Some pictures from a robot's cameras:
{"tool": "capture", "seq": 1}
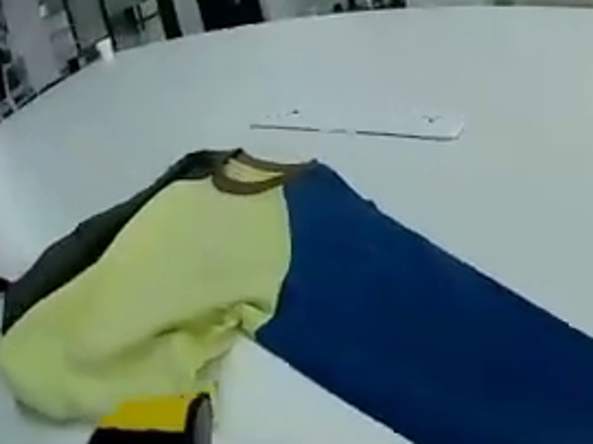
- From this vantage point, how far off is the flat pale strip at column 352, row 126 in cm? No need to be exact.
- 53 cm.
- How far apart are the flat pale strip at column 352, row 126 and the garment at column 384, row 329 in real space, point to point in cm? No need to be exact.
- 31 cm.
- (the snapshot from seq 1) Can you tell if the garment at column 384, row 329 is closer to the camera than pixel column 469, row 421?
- No.
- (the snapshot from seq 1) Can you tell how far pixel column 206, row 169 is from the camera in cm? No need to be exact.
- 54 cm.
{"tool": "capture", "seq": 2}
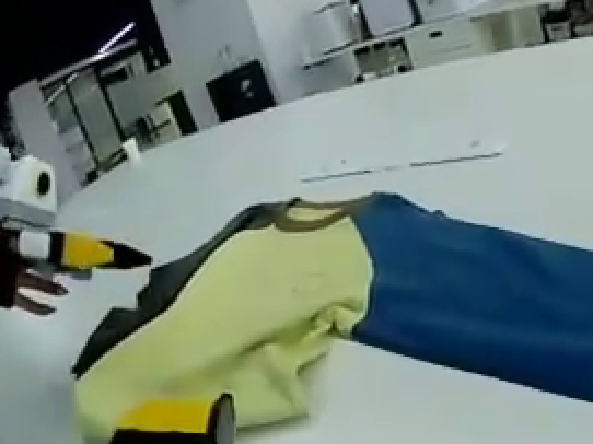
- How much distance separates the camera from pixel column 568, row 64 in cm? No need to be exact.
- 68 cm.
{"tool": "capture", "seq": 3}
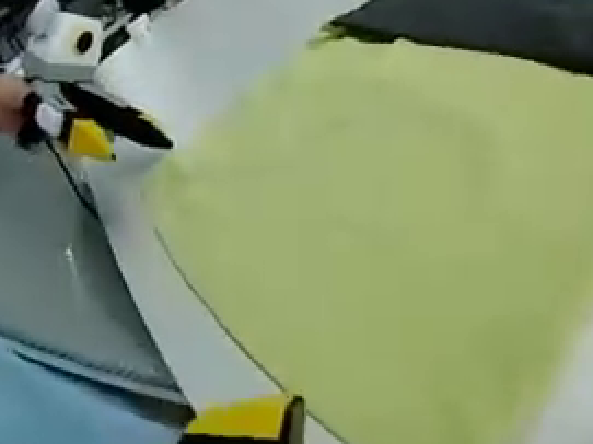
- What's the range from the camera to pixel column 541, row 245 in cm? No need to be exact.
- 15 cm.
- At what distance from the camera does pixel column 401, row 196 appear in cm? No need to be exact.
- 21 cm.
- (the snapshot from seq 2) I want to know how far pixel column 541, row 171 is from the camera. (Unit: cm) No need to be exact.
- 39 cm.
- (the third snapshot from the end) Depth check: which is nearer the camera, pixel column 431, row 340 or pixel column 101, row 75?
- Pixel column 431, row 340.
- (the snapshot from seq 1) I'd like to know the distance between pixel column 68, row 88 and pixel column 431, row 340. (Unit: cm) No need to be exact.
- 168 cm.
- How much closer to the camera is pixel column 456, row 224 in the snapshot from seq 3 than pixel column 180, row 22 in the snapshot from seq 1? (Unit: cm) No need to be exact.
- 299 cm.
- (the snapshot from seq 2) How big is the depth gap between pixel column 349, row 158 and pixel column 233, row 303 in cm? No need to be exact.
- 24 cm.
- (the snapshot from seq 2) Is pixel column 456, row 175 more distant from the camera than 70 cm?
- No.
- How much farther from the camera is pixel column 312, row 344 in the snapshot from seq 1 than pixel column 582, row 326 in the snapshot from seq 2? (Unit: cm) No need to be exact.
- 7 cm.
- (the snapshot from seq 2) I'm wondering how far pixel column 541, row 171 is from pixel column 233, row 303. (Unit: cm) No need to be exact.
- 31 cm.
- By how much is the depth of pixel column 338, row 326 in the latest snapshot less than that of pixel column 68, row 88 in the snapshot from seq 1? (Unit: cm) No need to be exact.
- 135 cm.
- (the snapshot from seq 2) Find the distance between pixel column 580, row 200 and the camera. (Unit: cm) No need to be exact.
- 32 cm.
